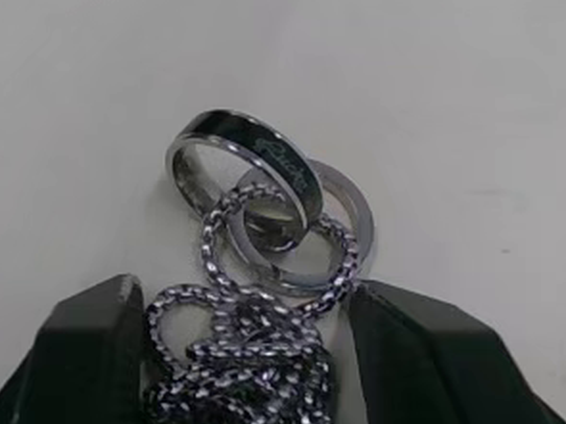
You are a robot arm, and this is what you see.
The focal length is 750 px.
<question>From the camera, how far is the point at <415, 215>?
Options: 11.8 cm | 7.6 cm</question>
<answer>11.8 cm</answer>
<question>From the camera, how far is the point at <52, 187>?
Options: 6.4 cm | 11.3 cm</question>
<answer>11.3 cm</answer>
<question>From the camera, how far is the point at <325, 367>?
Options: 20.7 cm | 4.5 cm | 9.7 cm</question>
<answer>9.7 cm</answer>
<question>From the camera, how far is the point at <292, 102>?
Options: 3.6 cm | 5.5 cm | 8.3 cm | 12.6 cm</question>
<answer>12.6 cm</answer>
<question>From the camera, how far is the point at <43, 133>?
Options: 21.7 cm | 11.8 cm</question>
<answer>11.8 cm</answer>
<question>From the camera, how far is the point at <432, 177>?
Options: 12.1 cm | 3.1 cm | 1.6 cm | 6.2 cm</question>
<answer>12.1 cm</answer>
